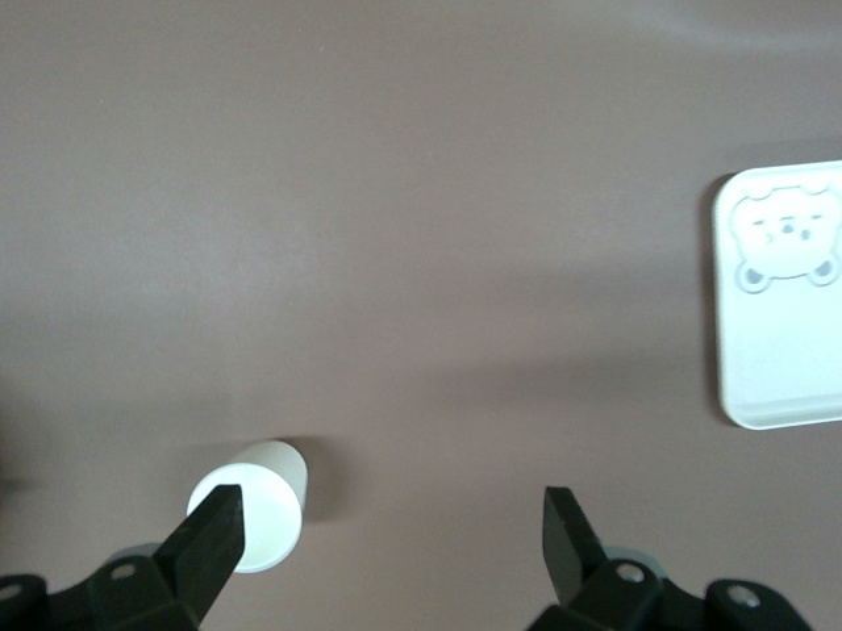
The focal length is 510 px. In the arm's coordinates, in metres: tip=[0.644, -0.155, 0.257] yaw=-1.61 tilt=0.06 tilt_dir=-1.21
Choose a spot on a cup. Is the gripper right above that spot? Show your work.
Cup: at (270, 472)
Going straight down, the gripper lands at: (395, 376)
Gap right in the image ≈ -0.085 m
Gap up in the image ≈ -0.048 m
Image right, in the arm's axes = (cos(yaw), sin(yaw)) = (cos(-1.61), sin(-1.61)) = (-0.039, -0.999)
Image up, in the arm's axes = (-sin(yaw), cos(yaw)) = (0.999, -0.039)
Move = gap right × image right + gap up × image up = -0.085 × (-0.039, -0.999) + (-0.048) × (0.999, -0.039) = (-0.045, 0.087) m
New position = tip + move = (0.644, -0.155) + (-0.045, 0.087) = (0.599, -0.068) m
Length of the move = √((-0.045)² + 0.087²) = 0.098 m
Lined up (within 0.02 m)? 0.098 ≥ 0.02, so no
